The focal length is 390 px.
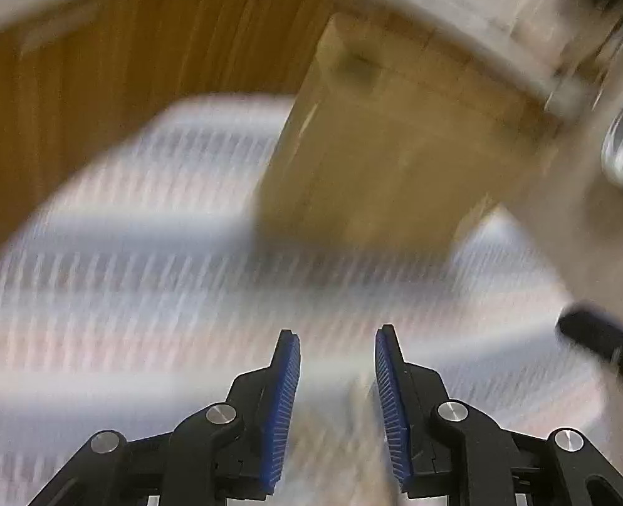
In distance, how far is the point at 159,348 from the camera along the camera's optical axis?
0.706 feet

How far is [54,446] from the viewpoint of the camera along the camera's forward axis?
0.512 ft

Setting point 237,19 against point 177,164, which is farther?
point 237,19

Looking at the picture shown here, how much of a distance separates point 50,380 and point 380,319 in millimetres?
235

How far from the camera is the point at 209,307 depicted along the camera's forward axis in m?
0.243

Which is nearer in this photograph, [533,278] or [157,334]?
[157,334]

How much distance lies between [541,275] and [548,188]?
75.5cm

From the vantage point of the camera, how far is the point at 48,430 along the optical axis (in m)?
0.159

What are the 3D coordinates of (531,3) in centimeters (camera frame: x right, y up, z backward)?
(85.8, 100.5, -111.4)

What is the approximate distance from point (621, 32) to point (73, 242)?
1250 mm

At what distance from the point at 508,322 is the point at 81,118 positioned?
0.670 meters

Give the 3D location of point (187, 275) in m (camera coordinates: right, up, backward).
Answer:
(-0.084, -0.015, -0.250)

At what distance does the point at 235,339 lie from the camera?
0.238 metres

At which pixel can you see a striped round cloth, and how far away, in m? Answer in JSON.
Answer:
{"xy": [120, 307], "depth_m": 0.218}

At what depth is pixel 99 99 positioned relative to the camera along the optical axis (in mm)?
553

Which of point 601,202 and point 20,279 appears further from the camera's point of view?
point 601,202

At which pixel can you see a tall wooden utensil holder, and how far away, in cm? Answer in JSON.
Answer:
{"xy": [390, 144], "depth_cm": 21.6}

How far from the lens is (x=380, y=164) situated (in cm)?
23.0

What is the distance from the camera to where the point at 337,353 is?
26.0 centimetres
